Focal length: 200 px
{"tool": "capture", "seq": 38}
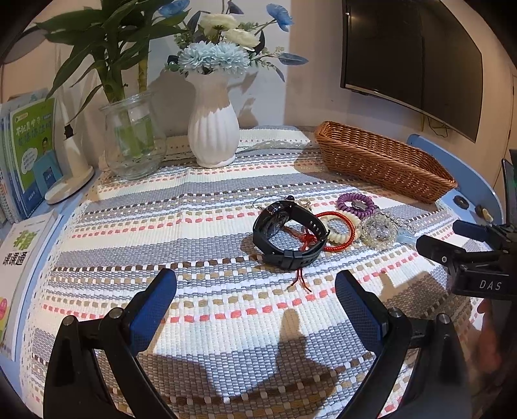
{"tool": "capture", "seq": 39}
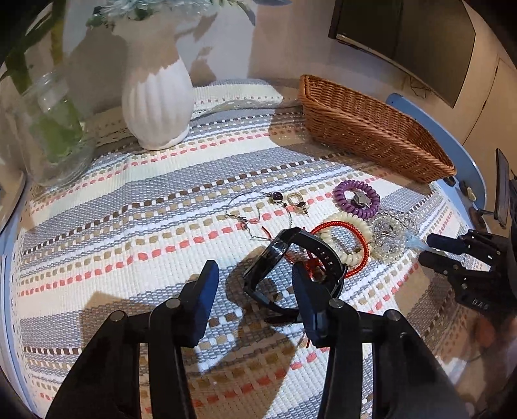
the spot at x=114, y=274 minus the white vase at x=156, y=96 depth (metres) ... -0.031
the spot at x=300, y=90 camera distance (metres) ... 0.223
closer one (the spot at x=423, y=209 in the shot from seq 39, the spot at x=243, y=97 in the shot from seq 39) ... spot at x=423, y=209 in the shot from seq 39
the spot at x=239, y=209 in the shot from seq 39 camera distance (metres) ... 0.182
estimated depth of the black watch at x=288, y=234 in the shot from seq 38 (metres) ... 0.215
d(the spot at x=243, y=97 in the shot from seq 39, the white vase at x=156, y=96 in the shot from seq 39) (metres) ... 0.181
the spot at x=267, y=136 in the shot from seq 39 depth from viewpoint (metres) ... 0.259
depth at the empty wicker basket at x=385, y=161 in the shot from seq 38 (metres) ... 0.251
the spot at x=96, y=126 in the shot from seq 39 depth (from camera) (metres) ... 0.198
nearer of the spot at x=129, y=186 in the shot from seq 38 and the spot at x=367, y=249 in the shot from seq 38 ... spot at x=367, y=249 in the shot from seq 38
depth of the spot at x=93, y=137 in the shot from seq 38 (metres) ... 0.342
